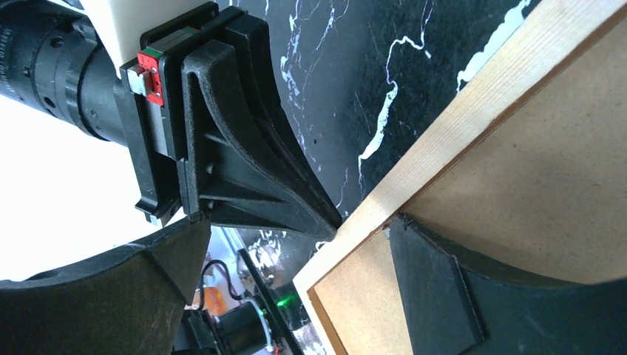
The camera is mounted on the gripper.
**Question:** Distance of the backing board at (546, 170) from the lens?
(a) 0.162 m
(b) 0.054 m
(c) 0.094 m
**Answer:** (c) 0.094 m

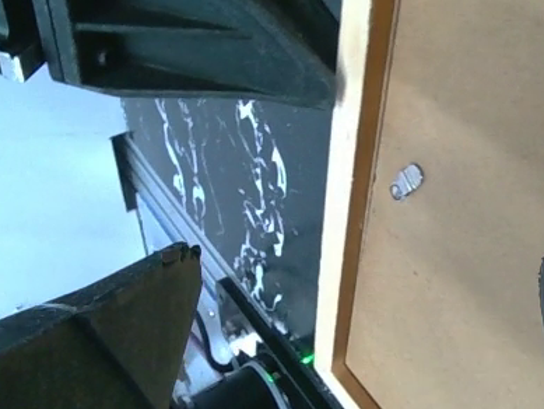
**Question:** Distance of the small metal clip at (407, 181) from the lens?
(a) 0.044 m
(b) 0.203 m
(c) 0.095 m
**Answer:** (b) 0.203 m

